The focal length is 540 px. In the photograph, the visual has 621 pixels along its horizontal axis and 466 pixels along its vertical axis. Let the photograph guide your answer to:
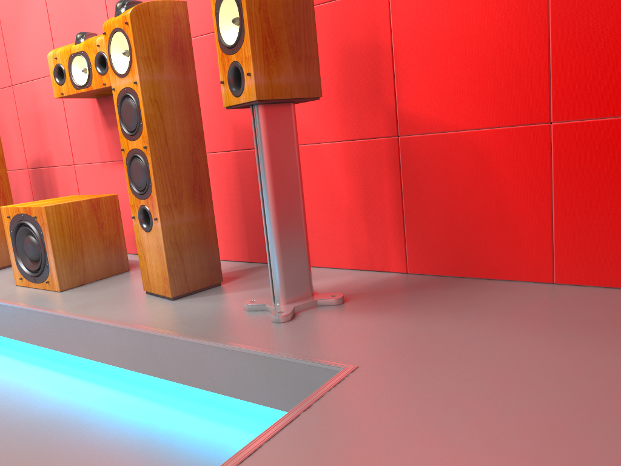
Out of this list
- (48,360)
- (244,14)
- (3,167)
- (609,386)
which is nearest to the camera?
(609,386)

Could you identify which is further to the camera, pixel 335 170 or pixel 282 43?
pixel 335 170

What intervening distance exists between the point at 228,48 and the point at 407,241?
35.8 inches

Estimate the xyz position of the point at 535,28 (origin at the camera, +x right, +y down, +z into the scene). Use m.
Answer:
(0.66, -0.60, 1.58)

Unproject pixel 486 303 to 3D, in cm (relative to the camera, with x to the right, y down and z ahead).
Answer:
(52, 21, 158)

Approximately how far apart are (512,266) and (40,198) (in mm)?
2803

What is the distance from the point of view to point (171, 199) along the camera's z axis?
1.90 metres

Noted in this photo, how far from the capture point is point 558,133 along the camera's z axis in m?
1.60

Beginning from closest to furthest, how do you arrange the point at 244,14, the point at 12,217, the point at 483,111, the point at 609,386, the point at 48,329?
the point at 609,386, the point at 244,14, the point at 483,111, the point at 48,329, the point at 12,217

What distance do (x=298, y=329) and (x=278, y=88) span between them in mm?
682

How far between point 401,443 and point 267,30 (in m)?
1.11

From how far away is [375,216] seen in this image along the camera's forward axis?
2.01m

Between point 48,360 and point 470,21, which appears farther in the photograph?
point 48,360

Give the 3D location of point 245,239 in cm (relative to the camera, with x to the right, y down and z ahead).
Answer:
(-29, 3, 241)

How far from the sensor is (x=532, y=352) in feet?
4.02

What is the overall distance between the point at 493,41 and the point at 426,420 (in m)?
1.20

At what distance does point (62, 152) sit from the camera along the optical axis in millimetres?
3074

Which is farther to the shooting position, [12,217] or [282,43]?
[12,217]

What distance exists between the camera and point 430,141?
1.83 m

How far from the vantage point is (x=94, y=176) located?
2.95 metres

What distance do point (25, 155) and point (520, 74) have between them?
2914mm

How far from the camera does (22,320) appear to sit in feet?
6.80

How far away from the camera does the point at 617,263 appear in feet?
5.20
